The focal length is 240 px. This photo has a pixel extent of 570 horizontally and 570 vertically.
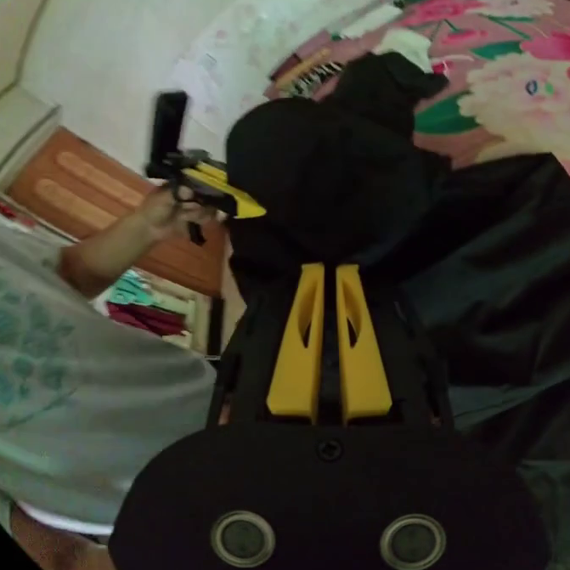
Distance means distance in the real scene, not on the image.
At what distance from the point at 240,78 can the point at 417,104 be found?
1.28 metres

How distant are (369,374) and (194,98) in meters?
1.78

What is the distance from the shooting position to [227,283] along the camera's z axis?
190.7cm

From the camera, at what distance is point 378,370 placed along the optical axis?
6.6 cm

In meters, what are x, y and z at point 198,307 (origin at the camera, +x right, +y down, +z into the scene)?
(-0.634, 0.163, 1.697)

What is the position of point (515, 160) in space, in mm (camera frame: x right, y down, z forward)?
(263, -145, 164)

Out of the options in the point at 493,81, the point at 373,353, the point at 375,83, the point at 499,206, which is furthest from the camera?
the point at 375,83

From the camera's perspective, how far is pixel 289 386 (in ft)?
0.22

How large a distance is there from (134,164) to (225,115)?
0.88 meters

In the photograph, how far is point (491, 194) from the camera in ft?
0.56

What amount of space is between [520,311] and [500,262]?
48 millimetres

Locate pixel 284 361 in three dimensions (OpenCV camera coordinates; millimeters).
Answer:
(-1, 24, 74)

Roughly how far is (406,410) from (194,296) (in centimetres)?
178.8

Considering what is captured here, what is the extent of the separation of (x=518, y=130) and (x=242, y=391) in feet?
1.50

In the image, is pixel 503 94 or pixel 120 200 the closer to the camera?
pixel 503 94

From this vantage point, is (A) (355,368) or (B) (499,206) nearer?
(A) (355,368)

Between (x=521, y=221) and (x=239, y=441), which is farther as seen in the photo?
(x=521, y=221)

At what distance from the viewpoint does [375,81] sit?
0.38 metres

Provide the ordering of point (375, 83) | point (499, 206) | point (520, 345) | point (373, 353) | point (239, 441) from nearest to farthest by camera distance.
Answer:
point (239, 441)
point (373, 353)
point (520, 345)
point (499, 206)
point (375, 83)

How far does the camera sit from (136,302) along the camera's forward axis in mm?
1353

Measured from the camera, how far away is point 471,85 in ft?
0.85

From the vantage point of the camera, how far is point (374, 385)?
0.06 meters

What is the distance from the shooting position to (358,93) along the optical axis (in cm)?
40.4
